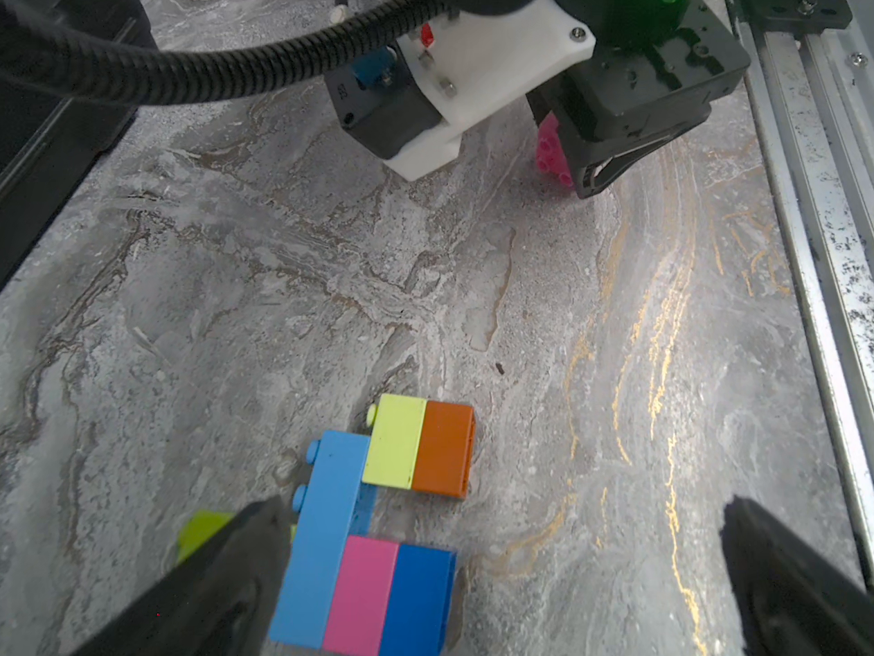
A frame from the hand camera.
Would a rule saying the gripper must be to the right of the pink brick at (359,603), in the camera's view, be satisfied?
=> yes
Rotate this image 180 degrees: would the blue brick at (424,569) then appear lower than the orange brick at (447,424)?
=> no
